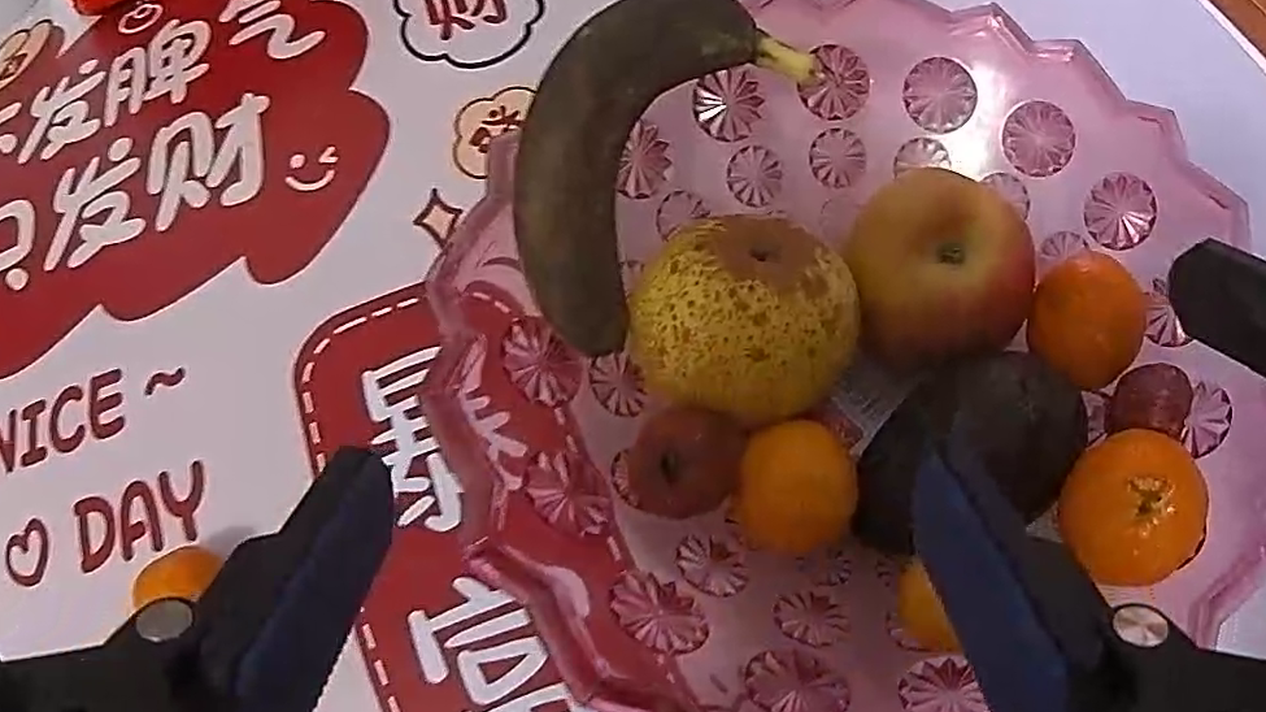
If you read the image row by row starting at the bottom edge, which of the dark brown banana or the red apple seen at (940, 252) comes up first?
Answer:
the red apple
Moving from the red apple to the spotted yellow fruit seen at (745, 311), does the horizontal pixel coordinate increase?
Answer:
no
Measuring sideways from the red apple, which edge of the frame, left or right, could a ruler reach only in the longest distance?
Answer:
left
Reading the photo row by row from the top, which of the dark brown banana or the spotted yellow fruit seen at (745, 311) would you reach first?
Answer:
the dark brown banana
